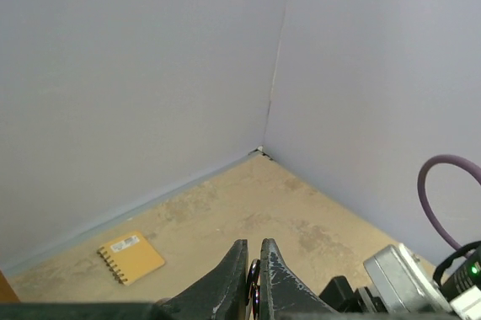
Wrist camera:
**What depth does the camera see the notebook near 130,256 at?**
60.7 centimeters

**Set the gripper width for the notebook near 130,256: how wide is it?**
8.2 centimeters

